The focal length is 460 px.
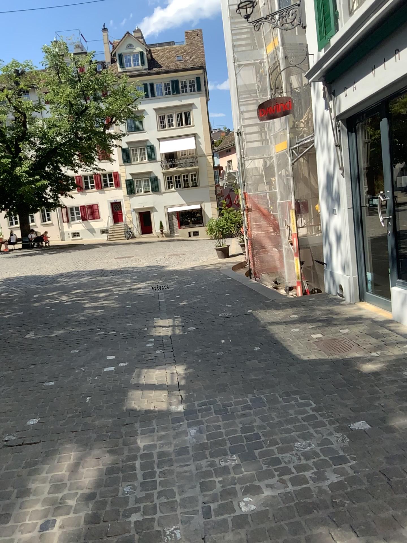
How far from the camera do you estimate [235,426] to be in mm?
3043

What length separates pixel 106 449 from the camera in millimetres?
2916

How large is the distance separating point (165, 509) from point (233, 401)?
1283 mm

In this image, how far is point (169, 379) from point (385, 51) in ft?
12.5

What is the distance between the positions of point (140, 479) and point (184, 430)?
0.59 metres

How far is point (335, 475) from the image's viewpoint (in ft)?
7.73

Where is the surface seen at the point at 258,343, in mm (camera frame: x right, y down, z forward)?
(581, 788, 4867)

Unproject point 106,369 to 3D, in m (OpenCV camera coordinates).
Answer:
(-0.98, 0.99, 4.55)

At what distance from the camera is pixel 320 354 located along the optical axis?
425 cm

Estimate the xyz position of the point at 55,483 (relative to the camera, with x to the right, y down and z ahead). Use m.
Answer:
(-0.84, 1.20, 2.57)

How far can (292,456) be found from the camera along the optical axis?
102 inches

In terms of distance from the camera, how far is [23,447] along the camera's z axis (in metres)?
3.04

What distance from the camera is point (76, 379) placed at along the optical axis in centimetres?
432

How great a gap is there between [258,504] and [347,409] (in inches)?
44.0

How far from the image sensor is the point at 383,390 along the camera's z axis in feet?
10.8

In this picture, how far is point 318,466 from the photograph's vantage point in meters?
2.45
